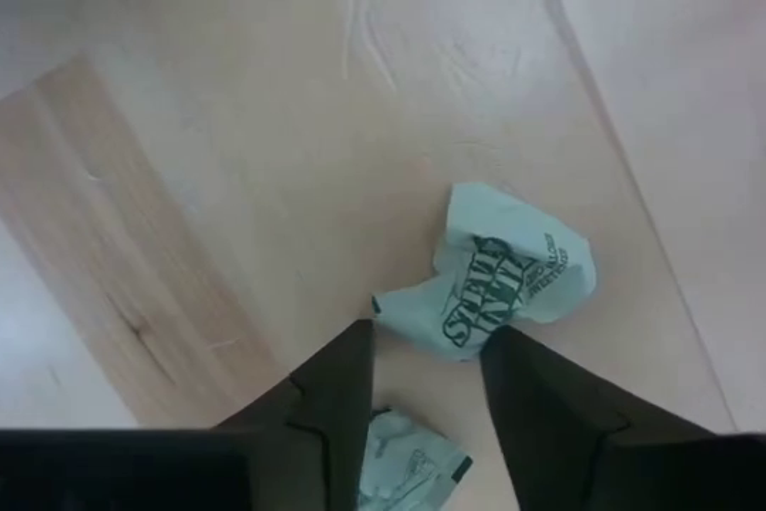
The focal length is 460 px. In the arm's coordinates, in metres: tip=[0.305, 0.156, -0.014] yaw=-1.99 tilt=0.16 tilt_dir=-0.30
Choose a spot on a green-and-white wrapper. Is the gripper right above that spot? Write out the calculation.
Green-and-white wrapper: at (511, 288)
Going straight down, the gripper lands at: (428, 335)
Offset right in the image ≈ 0.017 m
Offset up in the image ≈ 0.013 m
Image right, in the arm's axes = (cos(yaw), sin(yaw)) = (cos(-1.99), sin(-1.99)) = (-0.407, -0.913)
Image up, in the arm's axes = (-sin(yaw), cos(yaw)) = (0.913, -0.407)
Move = offset right × image right + offset up × image up = 0.017 × (-0.407, -0.913) + 0.013 × (0.913, -0.407) = (0.005, -0.021) m
New position = tip + move = (0.305, 0.156) + (0.005, -0.021) = (0.310, 0.135) m
Length of the move = √(0.005² + (-0.021)²) = 0.022 m
Lined up (within 0.02 m)? 0.022 ≥ 0.02, so no
